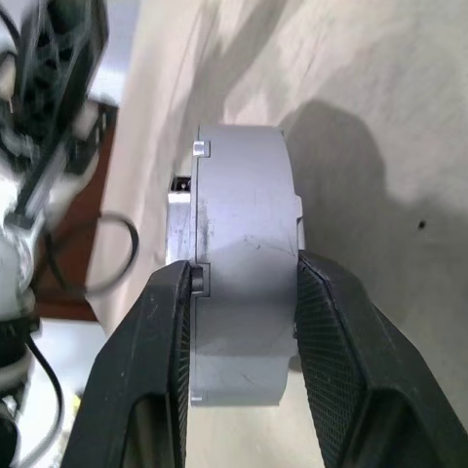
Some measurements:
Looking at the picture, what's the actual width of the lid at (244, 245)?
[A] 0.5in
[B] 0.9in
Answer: B
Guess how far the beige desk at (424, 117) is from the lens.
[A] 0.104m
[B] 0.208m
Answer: A
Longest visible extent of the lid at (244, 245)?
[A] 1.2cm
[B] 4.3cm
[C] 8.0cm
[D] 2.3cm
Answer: C
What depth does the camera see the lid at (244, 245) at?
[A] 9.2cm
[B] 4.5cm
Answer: A
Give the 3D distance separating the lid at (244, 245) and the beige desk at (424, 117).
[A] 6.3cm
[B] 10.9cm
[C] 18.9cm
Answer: A
